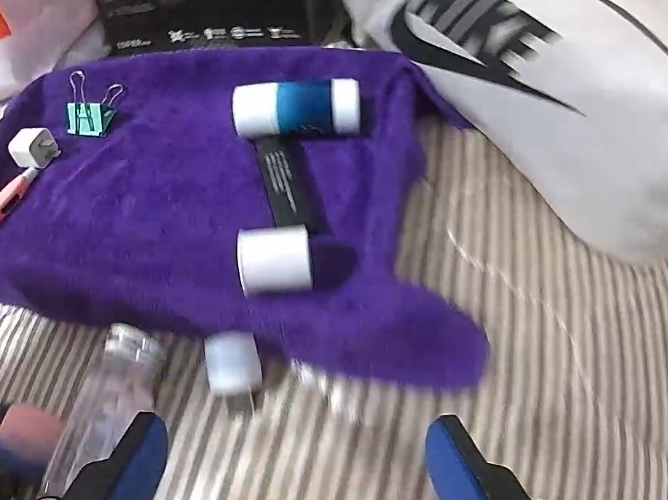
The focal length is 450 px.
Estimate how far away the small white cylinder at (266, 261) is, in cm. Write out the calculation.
Actual span ~ 3.2 cm
Edges: (238, 265), (310, 257)
Span in pixels = sqrt((310 - 238)**2 + (265 - 257)**2) = 72 px
Distance from the camera = focal length * actual span / span in pixels = 450 * 3.2 / 72 = 20.0 cm
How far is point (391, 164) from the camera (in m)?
0.22
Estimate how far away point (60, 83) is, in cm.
32.9
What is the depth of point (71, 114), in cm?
30.9
